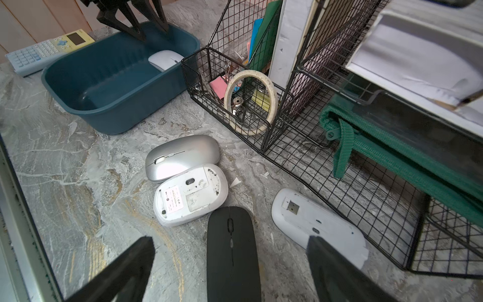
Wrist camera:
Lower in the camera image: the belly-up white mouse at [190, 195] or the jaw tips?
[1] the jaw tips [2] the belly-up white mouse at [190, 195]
[1]
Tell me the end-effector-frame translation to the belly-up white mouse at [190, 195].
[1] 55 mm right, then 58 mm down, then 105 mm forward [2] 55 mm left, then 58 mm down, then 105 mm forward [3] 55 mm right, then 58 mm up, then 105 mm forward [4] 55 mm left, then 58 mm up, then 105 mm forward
[2]
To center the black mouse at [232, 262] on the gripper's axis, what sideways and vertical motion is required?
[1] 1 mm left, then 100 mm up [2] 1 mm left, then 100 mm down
[2]
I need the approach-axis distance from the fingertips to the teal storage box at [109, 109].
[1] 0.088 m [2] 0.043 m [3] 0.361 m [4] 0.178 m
[4]
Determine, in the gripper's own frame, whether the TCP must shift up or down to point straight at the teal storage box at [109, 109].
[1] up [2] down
[1]
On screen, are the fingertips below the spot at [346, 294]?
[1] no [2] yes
[1]
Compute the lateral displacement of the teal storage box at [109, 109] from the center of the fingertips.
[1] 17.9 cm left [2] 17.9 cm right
[1]
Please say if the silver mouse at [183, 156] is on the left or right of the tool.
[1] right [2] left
[2]
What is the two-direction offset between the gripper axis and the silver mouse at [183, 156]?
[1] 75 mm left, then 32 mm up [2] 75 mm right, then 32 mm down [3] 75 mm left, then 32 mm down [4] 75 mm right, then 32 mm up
[3]
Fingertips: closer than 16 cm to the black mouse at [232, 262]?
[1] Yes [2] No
[1]
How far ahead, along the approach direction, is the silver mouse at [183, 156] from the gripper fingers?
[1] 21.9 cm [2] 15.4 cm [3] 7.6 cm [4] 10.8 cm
[2]
